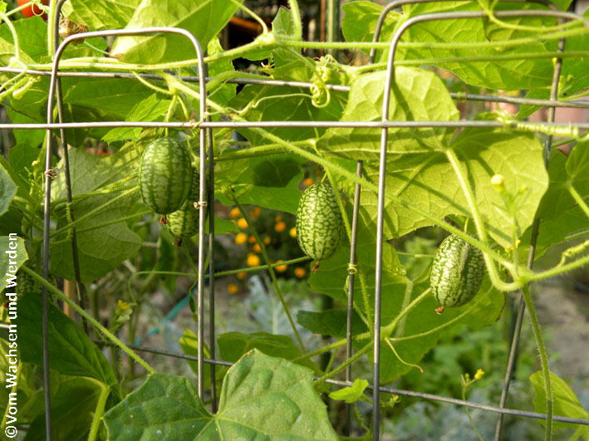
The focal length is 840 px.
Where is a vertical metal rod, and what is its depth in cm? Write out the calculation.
Pixel: (203, 167)
Edge pixels: (120, 30), (200, 396)
Apparent size = sqrt((200 - 120)^2 + (396 - 30)^2) = 375 px
Real size ≈ 13.3 cm
Depth = focal length * real size / apparent size = 840 * 13.3 / 375 = 29.8 cm
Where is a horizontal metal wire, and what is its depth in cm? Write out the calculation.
Pixel: (382, 389)
Edge pixels: (96, 340), (588, 423)
Apparent size = sqrt((588 - 96)^2 + (423 - 340)^2) = 499 px
Real size ≈ 18.7 cm
Depth = focal length * real size / apparent size = 840 * 18.7 / 499 = 31.5 cm
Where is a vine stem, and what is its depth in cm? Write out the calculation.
Pixel: (365, 183)
Edge pixels: (175, 81), (519, 283)
Apparent size = sqrt((519 - 175)^2 + (283 - 81)^2) = 399 px
Real size ≈ 14.3 cm
Depth = focal length * real size / apparent size = 840 * 14.3 / 399 = 30.1 cm
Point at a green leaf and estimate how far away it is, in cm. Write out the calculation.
Pixel: (448, 190)
Edge pixels: (348, 195), (542, 165)
Apparent size = sqrt((542 - 348)^2 + (195 - 165)^2) = 196 px
Real size ≈ 7.2 cm
Depth = focal length * real size / apparent size = 840 * 7.2 / 196 = 30.9 cm
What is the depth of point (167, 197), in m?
0.321
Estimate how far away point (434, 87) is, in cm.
28.3
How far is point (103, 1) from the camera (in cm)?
33.6
